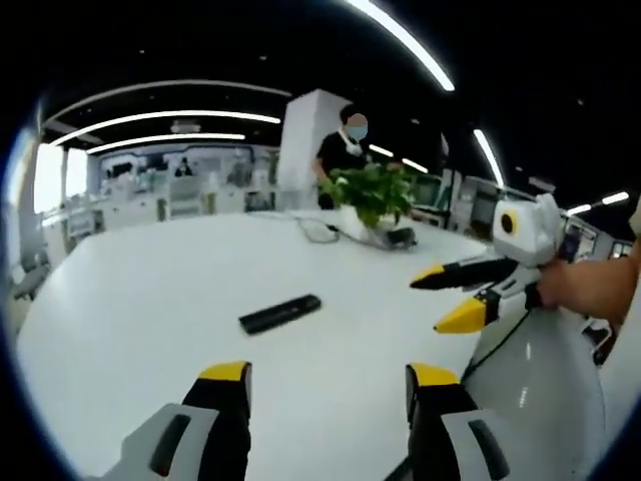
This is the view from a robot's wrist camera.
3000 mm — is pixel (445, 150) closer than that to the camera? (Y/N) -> Y
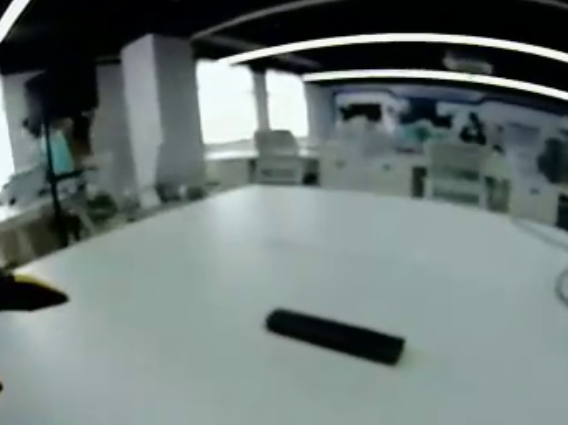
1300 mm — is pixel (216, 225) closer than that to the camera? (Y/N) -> Y
